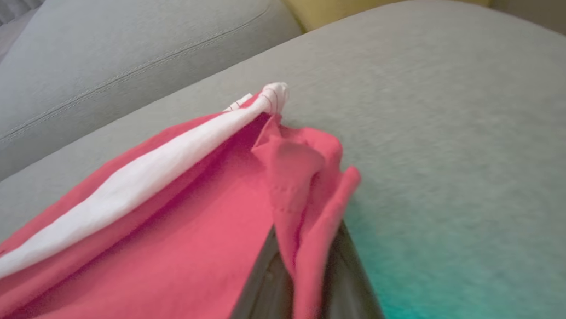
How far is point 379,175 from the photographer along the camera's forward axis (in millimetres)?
125

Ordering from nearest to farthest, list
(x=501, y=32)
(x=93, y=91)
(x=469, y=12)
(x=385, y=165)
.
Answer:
1. (x=385, y=165)
2. (x=501, y=32)
3. (x=469, y=12)
4. (x=93, y=91)

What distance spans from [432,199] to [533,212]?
0.039 m

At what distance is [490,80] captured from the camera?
0.484 ft

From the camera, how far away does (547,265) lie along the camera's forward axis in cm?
8.5

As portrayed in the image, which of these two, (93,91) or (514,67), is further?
(93,91)

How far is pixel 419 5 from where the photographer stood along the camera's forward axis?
23.1 cm

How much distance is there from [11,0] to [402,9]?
3669mm

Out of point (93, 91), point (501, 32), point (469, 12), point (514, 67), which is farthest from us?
point (93, 91)

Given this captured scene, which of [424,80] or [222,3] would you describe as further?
[222,3]

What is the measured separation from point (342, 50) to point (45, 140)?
0.416m

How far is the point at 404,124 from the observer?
14.2cm

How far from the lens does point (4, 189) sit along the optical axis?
22.0cm

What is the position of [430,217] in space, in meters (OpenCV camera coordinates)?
(0.061, 0.024, 0.106)

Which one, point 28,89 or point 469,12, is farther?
point 28,89

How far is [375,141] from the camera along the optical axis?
0.138m

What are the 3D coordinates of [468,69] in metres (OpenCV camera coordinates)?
(0.114, -0.055, 0.158)

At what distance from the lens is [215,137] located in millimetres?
132

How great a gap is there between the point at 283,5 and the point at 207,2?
11.0 cm

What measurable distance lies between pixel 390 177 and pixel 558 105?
0.099 m

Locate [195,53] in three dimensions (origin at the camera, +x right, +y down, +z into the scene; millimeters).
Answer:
(-119, -145, 387)

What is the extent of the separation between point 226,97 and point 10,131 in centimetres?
36.9

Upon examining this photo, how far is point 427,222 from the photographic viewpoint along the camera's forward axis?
10.4cm
